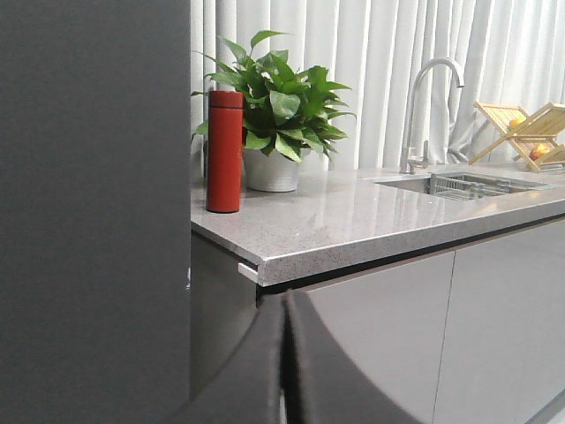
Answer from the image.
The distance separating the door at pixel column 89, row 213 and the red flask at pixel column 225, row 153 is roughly 496mm.
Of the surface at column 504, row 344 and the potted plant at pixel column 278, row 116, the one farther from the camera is the surface at column 504, row 344.
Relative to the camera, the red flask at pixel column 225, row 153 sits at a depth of 910mm.
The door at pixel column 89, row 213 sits 433mm from the camera.
